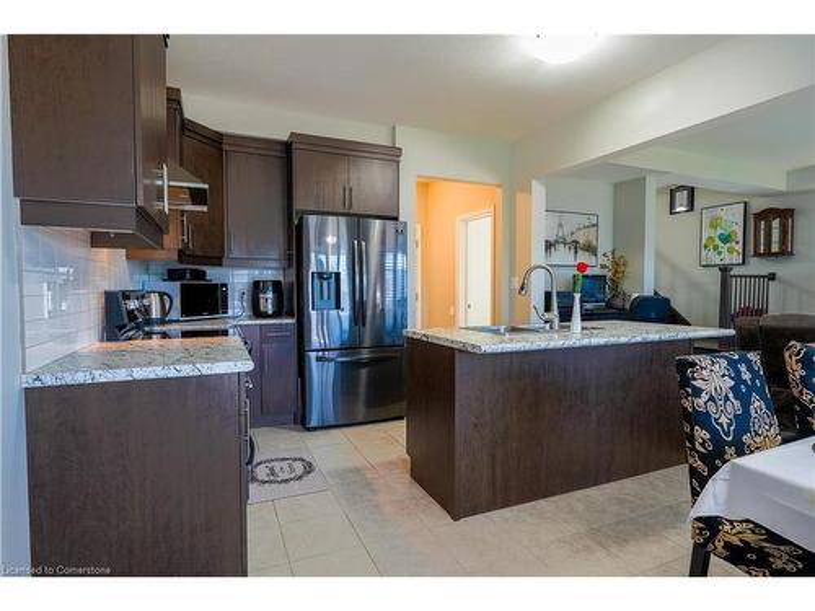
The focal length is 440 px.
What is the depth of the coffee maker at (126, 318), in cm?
222.1
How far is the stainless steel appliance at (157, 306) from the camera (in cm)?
299.6
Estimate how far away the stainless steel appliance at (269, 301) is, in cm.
378.1
